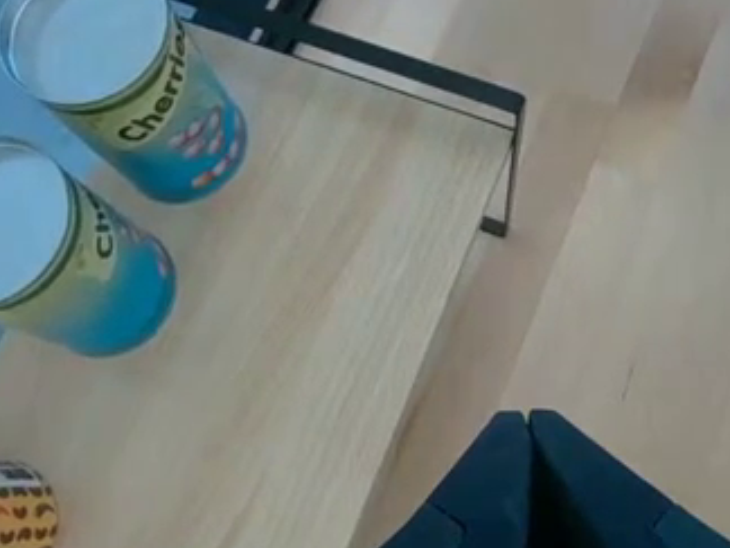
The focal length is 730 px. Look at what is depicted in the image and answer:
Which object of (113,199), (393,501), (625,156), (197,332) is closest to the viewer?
(197,332)

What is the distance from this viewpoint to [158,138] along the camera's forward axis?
13.00 inches

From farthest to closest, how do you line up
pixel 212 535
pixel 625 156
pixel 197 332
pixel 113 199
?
pixel 625 156 > pixel 113 199 > pixel 197 332 > pixel 212 535

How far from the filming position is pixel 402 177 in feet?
1.224

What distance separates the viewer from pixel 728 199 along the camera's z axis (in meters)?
0.492

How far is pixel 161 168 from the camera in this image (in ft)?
1.149

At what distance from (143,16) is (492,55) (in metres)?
0.313

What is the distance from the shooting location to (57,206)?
0.938ft

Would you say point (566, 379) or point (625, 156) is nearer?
point (566, 379)

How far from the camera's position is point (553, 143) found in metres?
0.524

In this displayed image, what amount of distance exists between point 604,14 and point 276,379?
1.270ft

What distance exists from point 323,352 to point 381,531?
0.566 ft

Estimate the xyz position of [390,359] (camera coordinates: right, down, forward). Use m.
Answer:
(0.013, 0.041, 0.347)

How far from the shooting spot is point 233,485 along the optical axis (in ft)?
1.121

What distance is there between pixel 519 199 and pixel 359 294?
203 mm

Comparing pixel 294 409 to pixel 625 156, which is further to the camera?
pixel 625 156

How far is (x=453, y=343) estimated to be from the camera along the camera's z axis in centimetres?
49.2

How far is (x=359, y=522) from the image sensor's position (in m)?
0.331

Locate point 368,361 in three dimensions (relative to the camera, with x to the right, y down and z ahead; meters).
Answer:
(0.002, 0.042, 0.348)

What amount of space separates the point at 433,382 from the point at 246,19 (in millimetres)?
250

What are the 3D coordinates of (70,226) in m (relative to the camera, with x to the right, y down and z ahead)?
(-0.108, -0.017, 0.285)

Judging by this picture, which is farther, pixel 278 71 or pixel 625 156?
pixel 625 156
